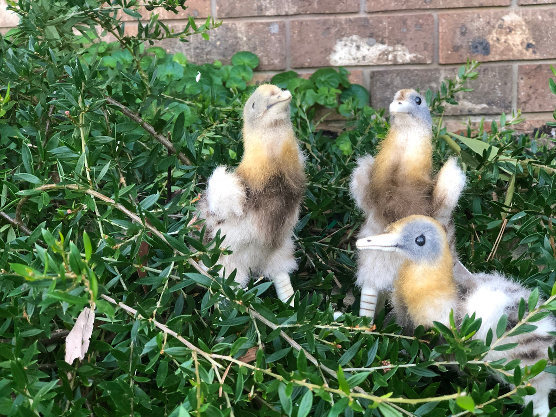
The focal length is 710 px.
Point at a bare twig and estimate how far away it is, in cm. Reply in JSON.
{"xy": [149, 129], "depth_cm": 81.9}
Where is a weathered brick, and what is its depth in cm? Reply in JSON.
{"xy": [362, 41], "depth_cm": 126.0}
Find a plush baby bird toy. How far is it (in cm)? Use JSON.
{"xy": [400, 189], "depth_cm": 77.5}
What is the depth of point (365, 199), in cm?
80.4
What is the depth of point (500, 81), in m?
1.239
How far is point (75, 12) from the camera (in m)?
0.788
